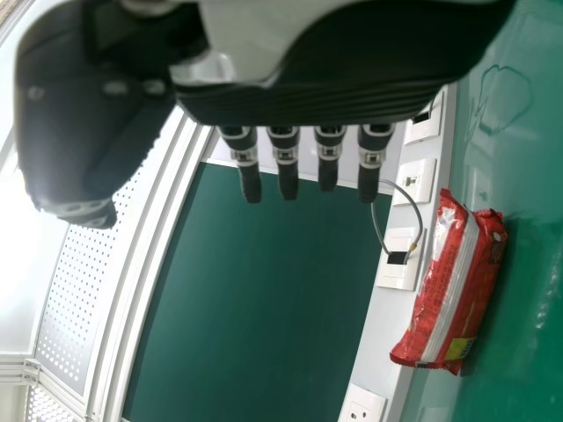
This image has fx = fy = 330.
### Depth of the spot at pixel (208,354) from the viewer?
25.4 inches.

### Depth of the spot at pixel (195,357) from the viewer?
25.5 inches.

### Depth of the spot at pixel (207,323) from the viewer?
26.1 inches.

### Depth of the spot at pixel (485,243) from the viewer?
8.5 inches.

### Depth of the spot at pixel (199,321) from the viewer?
26.3 inches.

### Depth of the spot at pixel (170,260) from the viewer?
28.5 inches.

